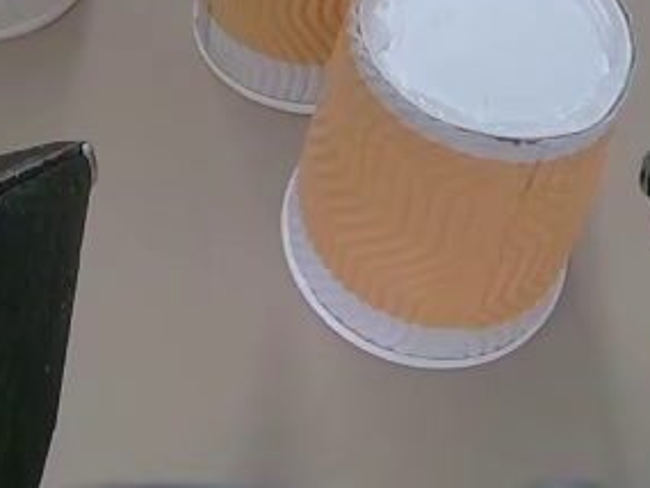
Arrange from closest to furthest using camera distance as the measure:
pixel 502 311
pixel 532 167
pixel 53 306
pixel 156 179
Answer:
pixel 53 306
pixel 532 167
pixel 502 311
pixel 156 179

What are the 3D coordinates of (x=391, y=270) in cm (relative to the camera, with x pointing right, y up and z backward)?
(1.4, -0.5, -18.9)

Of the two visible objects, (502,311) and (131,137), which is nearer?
(502,311)

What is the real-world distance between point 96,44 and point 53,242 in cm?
18.2

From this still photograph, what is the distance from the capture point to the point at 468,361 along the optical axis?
216mm

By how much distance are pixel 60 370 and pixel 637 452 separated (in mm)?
160

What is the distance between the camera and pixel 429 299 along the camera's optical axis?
0.193m

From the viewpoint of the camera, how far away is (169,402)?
0.212 metres

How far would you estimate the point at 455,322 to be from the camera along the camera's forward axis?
201 mm

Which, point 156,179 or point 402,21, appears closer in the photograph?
point 402,21

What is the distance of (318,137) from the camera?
190mm

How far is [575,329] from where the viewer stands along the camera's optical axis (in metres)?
0.226

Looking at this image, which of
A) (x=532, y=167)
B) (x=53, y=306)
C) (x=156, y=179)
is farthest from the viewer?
(x=156, y=179)

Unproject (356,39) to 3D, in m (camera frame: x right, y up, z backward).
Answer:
(0.006, 0.037, -0.159)

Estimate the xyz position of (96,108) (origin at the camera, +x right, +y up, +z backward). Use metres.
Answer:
(-0.063, 0.038, -0.246)

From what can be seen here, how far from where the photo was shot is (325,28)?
0.215 m

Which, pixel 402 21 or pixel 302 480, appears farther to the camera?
pixel 302 480

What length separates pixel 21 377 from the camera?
7.8cm

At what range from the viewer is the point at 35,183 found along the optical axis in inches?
3.22

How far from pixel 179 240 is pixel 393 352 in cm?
6.1

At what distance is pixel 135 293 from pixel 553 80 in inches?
4.59

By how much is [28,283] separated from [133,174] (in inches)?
6.38
